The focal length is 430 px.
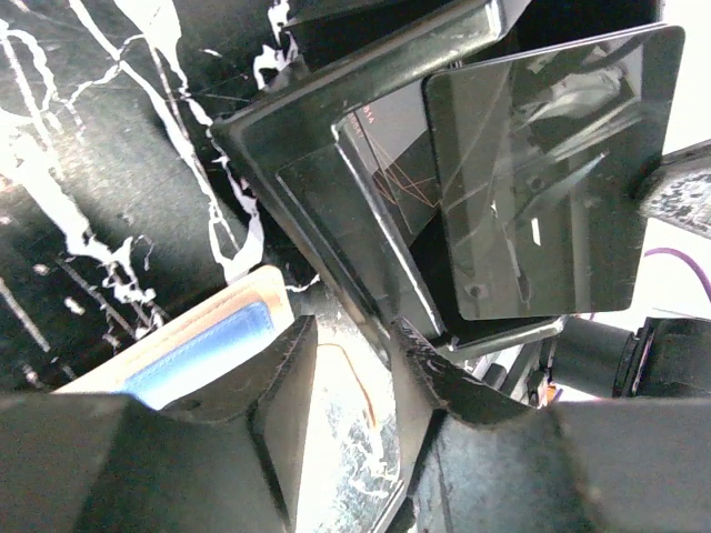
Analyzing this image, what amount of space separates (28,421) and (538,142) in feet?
0.371

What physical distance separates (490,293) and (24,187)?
0.131m

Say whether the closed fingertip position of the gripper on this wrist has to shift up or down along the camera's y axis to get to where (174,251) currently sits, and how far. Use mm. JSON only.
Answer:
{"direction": "up", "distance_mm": 25}

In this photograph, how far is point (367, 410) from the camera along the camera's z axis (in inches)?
8.43

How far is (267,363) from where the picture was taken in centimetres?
9.9

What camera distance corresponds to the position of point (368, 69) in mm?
91

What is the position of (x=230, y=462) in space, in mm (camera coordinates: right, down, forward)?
(-18, 28, 63)

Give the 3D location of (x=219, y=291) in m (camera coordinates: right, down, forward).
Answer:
(-0.044, 0.007, 0.140)

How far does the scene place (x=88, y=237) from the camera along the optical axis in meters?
0.108

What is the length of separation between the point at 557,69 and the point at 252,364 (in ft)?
0.315

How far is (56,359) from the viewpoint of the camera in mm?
108

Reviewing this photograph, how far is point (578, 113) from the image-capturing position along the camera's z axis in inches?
4.04

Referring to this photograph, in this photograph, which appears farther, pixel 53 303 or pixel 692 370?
pixel 692 370

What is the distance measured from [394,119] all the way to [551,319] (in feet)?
0.317

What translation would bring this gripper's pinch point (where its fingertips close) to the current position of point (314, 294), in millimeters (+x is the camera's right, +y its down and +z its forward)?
(-15, -10, 23)

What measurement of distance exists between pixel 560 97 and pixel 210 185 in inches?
3.85

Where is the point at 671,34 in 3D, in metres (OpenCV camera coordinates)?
(0.066, -0.049, 0.090)

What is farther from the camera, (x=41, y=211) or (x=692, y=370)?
(x=692, y=370)

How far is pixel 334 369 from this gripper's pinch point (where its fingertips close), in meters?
0.048

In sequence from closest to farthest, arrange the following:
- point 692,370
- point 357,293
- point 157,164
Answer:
point 157,164 < point 357,293 < point 692,370

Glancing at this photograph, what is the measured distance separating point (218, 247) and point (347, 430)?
0.378 ft

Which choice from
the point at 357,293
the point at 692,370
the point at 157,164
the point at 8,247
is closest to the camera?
the point at 8,247

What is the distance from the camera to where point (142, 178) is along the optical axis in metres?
0.115

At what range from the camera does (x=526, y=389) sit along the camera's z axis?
362mm

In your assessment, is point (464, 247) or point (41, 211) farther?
point (464, 247)

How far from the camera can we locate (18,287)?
100 millimetres

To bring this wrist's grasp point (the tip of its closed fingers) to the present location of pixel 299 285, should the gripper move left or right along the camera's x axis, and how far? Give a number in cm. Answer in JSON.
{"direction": "left", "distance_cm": 2.0}
